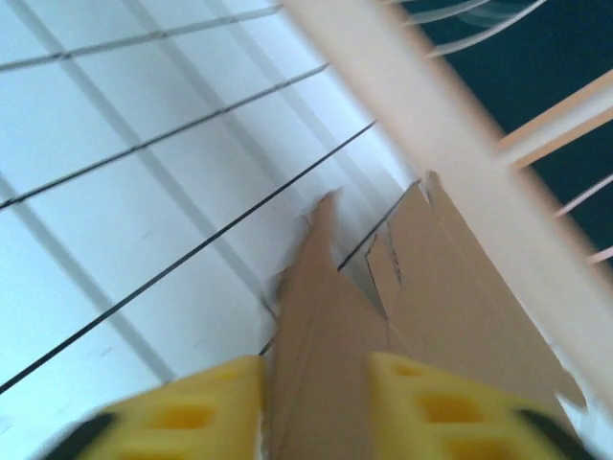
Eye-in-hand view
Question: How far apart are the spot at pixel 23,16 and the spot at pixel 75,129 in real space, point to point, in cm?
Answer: Around 11.1 cm

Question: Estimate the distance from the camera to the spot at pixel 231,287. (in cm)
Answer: Around 31.6 cm

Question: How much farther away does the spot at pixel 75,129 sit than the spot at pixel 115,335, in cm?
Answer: Around 4.0 cm

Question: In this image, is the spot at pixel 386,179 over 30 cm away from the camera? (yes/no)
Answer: Yes

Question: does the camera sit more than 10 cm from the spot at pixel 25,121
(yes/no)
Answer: Yes

